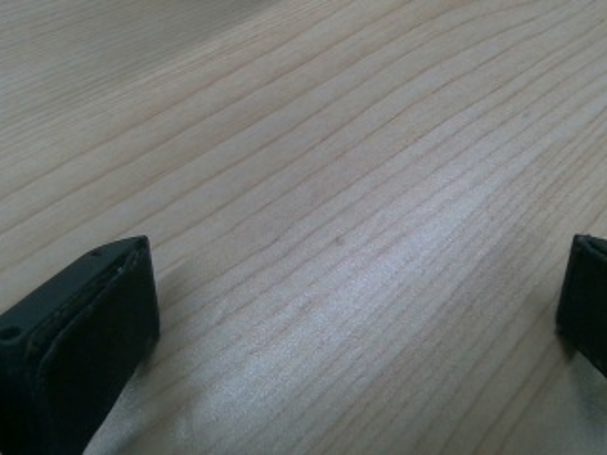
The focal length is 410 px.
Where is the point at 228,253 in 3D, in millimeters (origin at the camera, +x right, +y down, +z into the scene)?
(-19, 6, 105)

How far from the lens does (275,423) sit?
3.41 inches

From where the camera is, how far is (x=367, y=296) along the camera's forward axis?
9.9 centimetres

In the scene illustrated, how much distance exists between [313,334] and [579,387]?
5.9 centimetres

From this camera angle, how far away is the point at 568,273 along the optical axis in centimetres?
8.1

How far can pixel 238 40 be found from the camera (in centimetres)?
13.9

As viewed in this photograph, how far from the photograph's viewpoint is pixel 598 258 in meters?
0.07

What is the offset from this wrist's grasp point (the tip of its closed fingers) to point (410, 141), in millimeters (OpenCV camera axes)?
(19, -33, 5)

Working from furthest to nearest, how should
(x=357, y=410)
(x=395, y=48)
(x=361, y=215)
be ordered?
(x=395, y=48), (x=361, y=215), (x=357, y=410)

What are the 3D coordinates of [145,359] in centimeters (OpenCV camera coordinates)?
(-3.6, 3.0, 9.4)

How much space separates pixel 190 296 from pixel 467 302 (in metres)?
0.07

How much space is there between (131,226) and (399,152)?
7.6 centimetres

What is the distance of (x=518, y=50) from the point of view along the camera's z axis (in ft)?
0.44

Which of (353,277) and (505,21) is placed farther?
(505,21)

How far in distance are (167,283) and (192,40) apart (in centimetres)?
8.6

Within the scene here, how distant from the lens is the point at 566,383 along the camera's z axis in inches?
3.48

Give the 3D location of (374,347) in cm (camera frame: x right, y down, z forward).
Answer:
(1.6, 2.7, 9.3)

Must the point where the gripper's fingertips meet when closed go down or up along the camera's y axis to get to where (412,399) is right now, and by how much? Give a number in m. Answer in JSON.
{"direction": "down", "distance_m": 0.030}

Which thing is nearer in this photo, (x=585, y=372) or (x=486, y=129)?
(x=585, y=372)

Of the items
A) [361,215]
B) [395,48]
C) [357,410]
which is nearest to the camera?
[357,410]

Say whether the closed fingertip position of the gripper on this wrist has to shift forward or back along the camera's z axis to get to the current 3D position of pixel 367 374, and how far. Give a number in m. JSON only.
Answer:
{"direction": "back", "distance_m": 0.022}

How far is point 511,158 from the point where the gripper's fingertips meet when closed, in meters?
0.05

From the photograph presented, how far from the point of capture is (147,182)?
0.12 meters

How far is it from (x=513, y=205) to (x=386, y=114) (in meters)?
0.04

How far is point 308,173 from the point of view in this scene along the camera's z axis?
0.11 m

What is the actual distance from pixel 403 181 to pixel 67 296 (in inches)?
3.30
